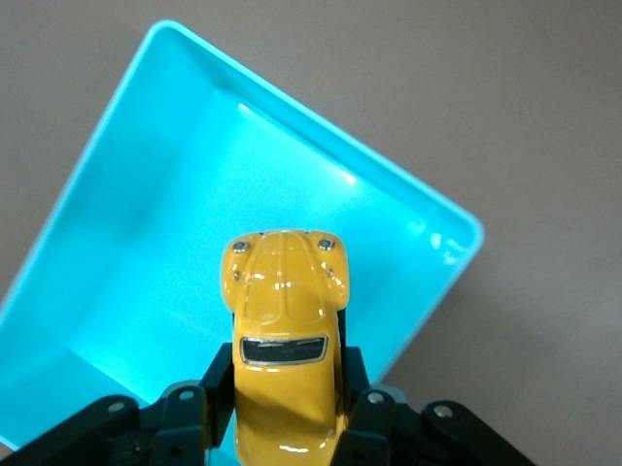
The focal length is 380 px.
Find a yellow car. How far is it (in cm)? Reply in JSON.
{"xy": [286, 285], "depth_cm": 13.3}
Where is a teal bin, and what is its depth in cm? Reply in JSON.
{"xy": [201, 157], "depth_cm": 33.9}
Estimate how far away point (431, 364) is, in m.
0.345
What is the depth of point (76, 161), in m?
0.345
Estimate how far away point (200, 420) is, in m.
0.100
